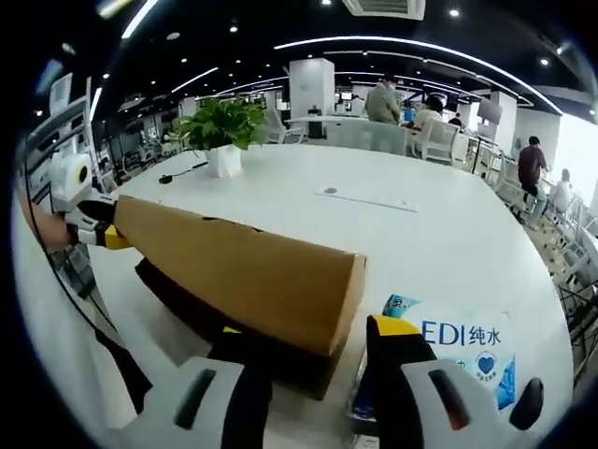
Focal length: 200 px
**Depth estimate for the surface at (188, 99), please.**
About 445.0 centimetres

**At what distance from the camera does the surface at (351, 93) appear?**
About 480.9 centimetres

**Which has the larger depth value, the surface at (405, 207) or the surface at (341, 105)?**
The surface at (341, 105)

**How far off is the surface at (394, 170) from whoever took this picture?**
About 71.8 centimetres

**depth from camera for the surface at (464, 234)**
About 38.1 centimetres

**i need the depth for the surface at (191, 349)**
About 19.6 centimetres

